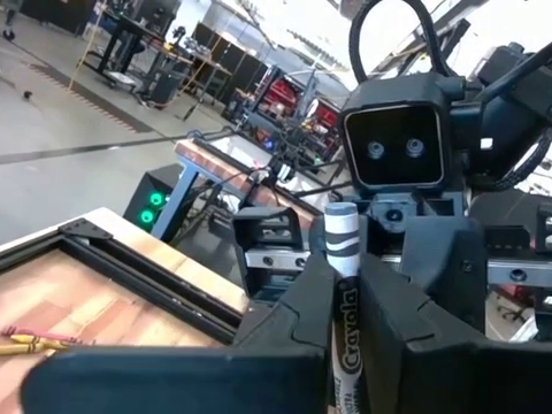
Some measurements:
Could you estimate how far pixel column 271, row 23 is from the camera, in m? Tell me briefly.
Looks like 5.21 m.
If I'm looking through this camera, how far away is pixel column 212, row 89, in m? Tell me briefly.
Somewhere near 5.76 m.
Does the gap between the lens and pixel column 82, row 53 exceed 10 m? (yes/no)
No.
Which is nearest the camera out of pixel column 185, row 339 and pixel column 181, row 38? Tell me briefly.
That would be pixel column 185, row 339.
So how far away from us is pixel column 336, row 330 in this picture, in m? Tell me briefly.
Maybe 0.09 m.
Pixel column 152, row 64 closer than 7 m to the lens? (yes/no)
Yes.
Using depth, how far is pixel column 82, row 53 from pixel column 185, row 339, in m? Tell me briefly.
Around 6.39 m.
